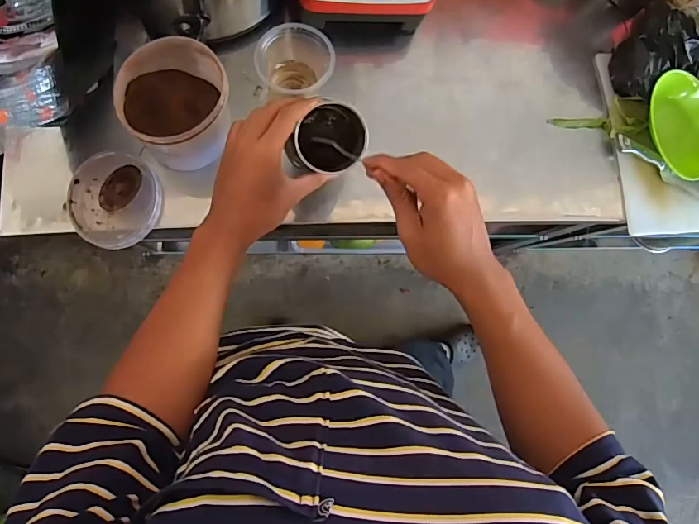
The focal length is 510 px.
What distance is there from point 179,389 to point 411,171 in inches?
10.47

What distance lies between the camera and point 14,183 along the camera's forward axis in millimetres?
689

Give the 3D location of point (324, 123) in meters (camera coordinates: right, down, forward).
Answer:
(-0.026, -0.153, 0.545)

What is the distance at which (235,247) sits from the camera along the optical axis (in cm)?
46.8

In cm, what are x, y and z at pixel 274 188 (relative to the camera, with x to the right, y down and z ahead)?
(-7.2, -7.0, 47.9)

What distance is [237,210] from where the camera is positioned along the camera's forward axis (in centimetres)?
46.4

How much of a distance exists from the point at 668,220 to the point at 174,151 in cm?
73.4

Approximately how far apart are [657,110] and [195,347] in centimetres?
70.5

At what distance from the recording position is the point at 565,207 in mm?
684

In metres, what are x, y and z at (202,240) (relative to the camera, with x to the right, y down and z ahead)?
(-0.136, -0.020, 0.460)

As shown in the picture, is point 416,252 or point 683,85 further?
point 683,85

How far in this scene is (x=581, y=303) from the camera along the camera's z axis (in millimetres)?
1504

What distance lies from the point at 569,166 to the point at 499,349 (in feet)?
1.32

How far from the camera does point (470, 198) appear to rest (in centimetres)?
41.7

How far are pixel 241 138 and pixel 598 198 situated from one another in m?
0.53

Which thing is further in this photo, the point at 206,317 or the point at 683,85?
the point at 683,85

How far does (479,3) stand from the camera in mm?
829

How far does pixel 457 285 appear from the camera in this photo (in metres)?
0.42

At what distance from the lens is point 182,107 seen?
548 millimetres

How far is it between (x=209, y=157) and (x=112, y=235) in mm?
155
